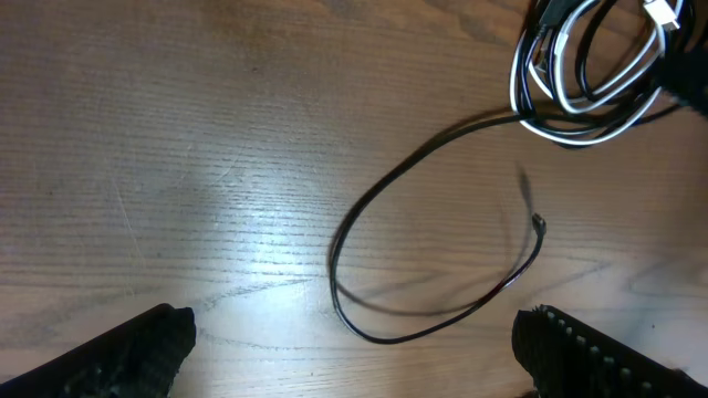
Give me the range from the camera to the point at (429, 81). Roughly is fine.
228 mm
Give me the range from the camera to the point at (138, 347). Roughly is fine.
78 mm
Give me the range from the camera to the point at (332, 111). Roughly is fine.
221 mm
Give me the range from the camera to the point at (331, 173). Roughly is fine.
239 mm
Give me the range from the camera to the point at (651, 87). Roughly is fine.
266 mm
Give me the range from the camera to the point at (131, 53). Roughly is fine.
181 mm
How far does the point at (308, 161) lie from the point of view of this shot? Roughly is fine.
231 mm
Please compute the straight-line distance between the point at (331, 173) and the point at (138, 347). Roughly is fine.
171 mm
